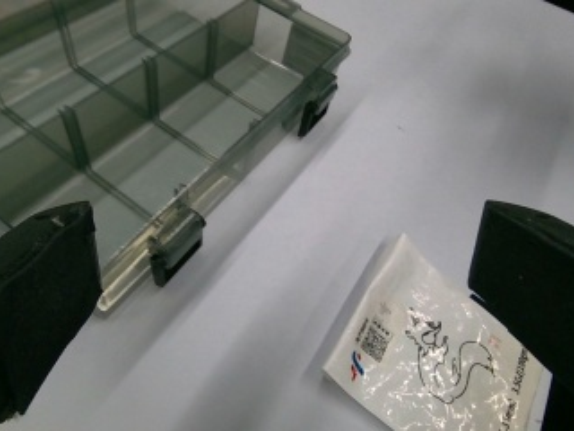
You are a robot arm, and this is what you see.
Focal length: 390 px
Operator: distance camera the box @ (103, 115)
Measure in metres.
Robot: Around 0.173 metres.
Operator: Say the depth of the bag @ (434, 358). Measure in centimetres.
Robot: Around 17.1 centimetres.
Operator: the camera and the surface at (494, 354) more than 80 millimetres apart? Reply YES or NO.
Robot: YES.
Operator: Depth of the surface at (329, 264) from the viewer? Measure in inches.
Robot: I'd say 7.4 inches.
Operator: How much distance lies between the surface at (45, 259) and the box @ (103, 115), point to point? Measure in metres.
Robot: ~0.131 metres
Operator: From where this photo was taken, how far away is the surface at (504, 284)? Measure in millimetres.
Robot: Approximately 81 millimetres.
